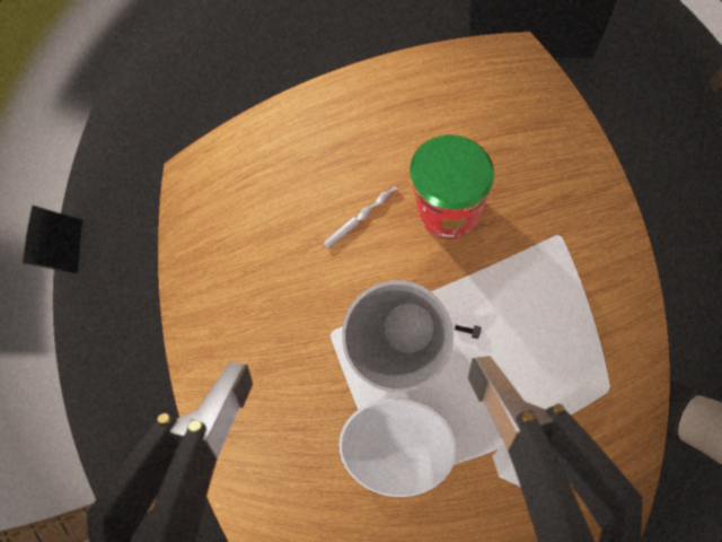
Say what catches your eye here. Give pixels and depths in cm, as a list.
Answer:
- bolt (469,330): 28.6 cm
- cup (397,337): 31.3 cm
- can (450,184): 21.3 cm
- bowl (397,447): 29.3 cm

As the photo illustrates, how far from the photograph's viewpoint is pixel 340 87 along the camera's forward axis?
1.276 ft

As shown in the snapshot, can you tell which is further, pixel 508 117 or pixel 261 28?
pixel 261 28

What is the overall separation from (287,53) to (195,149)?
55.27 inches

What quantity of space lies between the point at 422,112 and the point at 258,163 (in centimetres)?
26.3

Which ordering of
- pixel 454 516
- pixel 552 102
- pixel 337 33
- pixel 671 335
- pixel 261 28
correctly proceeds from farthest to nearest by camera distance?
pixel 261 28
pixel 337 33
pixel 671 335
pixel 552 102
pixel 454 516

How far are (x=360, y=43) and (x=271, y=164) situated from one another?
135.6 centimetres

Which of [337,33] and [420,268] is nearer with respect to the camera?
[420,268]

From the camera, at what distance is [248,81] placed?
4.502 ft

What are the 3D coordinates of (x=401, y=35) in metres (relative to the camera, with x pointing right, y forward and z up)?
(0.218, 1.135, 1.280)

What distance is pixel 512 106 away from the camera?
312 mm

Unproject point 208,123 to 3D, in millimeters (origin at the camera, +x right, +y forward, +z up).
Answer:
(-961, 1409, 925)

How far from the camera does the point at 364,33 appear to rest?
1.199m

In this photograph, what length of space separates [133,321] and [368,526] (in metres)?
1.849

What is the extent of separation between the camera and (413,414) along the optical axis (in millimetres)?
294

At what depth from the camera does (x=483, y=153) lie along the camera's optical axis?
20.9 centimetres

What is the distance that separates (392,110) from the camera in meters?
0.358

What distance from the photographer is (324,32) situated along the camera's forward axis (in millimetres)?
1284
